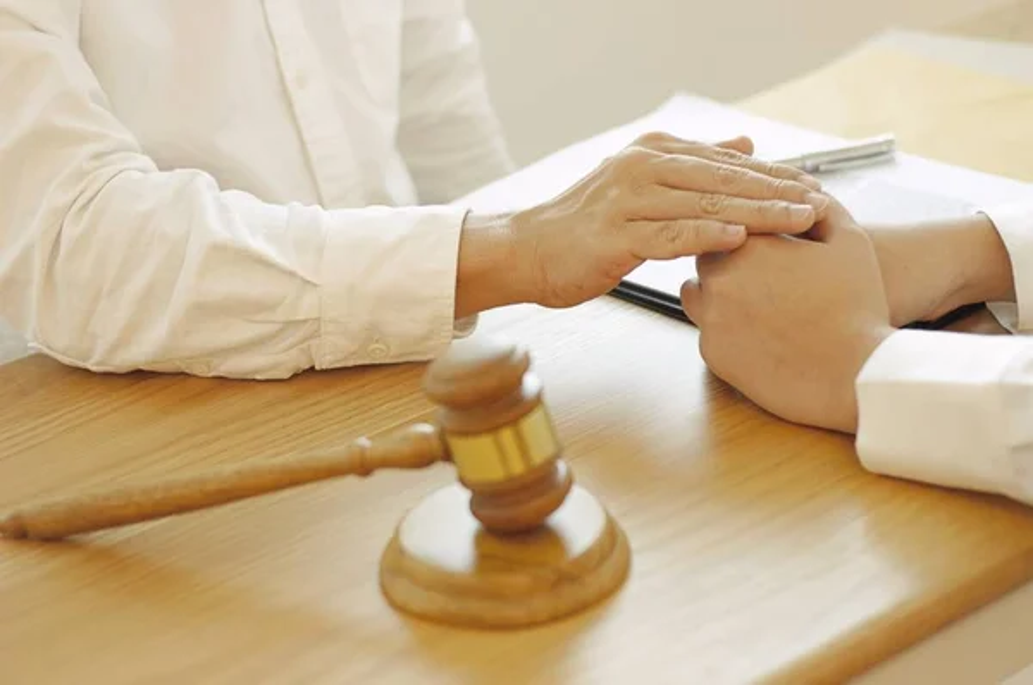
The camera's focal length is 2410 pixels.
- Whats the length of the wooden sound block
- 3.9 inches.
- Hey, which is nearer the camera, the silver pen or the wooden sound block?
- The wooden sound block.
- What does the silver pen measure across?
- 0.5 inches.
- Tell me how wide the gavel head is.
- 1.7 inches.
